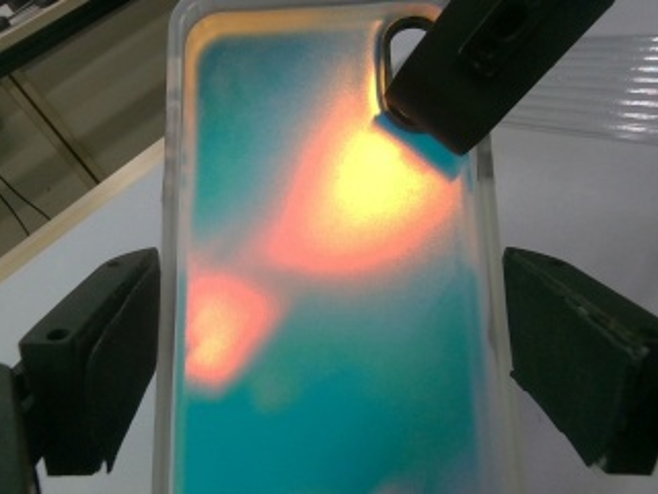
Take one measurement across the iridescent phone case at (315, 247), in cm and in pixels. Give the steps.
Actual span ≈ 6.4 cm
Endpoints: (165, 247), (484, 247)
Apparent span = 484 - 165 = 319 px
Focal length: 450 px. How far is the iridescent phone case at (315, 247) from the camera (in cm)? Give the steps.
Depth = focal length · actual span / apparent span = 450 · 6.4 / 319 = 9.0 cm
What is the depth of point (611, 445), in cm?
6.7
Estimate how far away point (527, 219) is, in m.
0.199
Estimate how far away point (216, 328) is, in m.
0.086
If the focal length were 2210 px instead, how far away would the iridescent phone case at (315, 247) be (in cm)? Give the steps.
Depth = focal length · actual span / apparent span = 2210 · 6.4 / 319 = 44.3 cm
